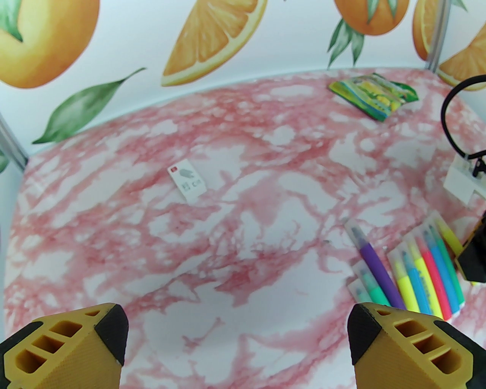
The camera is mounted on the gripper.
the small white card near (188,180) left-right relation to gripper	left
Euclidean distance to the green snack packet near (378,96) from fingertips	17.6in
axial distance tip to the small white card near (188,180)	9.1in
the green pen near (362,270) side relative to gripper (left/right)	right
sideways move to the yellow pen near (402,279)	7.4in right
end effector to the green pen near (362,270) axial	4.3in
